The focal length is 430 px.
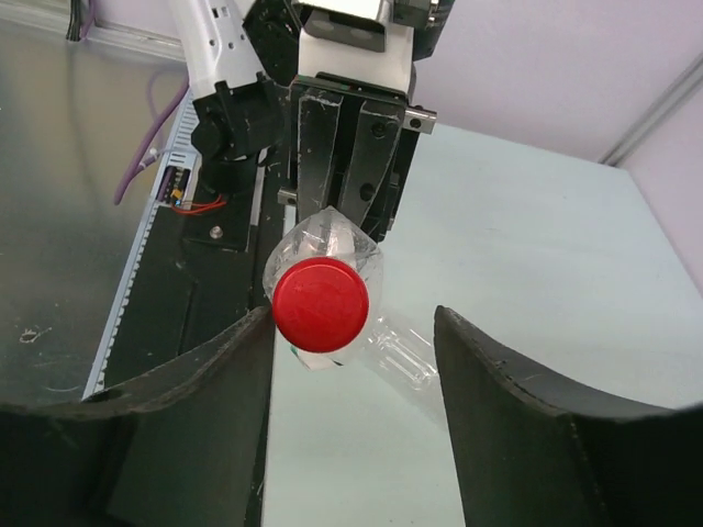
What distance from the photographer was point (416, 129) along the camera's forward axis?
23.1 cm

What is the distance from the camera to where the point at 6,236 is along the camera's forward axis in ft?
1.420

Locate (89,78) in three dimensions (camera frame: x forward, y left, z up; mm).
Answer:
(604, 379, 267)

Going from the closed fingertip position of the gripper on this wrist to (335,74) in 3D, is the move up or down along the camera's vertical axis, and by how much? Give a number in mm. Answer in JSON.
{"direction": "up", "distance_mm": 113}

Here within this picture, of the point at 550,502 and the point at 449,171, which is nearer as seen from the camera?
the point at 550,502

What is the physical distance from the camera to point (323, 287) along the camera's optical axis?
137 mm

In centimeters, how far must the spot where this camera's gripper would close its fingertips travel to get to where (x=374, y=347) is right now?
34.2

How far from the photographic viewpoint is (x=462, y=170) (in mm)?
733

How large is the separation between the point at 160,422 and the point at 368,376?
1.351 feet

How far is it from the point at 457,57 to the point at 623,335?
0.530 metres

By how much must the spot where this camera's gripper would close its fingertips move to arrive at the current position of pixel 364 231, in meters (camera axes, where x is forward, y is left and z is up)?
(0.120, -0.006, 0.039)

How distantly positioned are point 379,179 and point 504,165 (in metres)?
0.629

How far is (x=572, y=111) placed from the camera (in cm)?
85.0

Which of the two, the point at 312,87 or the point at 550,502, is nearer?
the point at 550,502

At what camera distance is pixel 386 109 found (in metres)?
0.208

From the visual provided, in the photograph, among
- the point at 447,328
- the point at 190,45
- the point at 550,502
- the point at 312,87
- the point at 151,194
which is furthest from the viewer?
the point at 151,194

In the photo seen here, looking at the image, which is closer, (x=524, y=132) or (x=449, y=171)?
(x=449, y=171)

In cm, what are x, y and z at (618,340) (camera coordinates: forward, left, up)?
(60.0, -37.0, -10.6)

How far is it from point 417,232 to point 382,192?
1.202ft

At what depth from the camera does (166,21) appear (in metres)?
0.681

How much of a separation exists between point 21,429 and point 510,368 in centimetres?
8.1

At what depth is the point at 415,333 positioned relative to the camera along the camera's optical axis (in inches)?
20.08

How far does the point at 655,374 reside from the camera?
581mm

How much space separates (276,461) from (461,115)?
0.723m

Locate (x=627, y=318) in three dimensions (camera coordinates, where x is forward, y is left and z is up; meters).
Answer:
(0.632, -0.403, -0.079)

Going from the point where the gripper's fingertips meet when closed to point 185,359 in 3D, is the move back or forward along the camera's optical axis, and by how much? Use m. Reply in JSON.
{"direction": "back", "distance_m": 0.054}

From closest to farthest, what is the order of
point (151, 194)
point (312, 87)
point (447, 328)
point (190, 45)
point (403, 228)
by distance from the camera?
1. point (447, 328)
2. point (312, 87)
3. point (190, 45)
4. point (151, 194)
5. point (403, 228)
